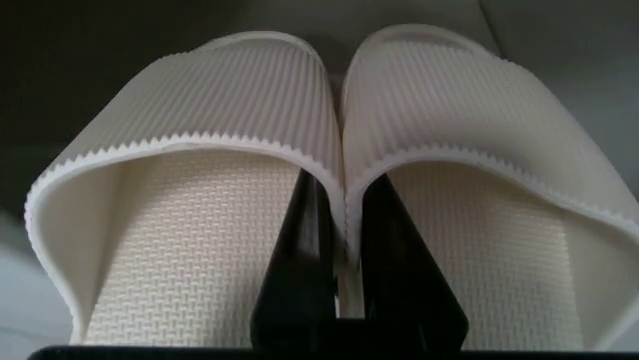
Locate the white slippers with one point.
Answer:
(220, 130)

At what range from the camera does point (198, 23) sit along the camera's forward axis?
328 millimetres

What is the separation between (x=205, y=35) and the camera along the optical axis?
0.334 m

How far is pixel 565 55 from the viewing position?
33.3 centimetres

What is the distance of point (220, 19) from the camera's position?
12.93 inches

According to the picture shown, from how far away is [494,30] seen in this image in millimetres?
339
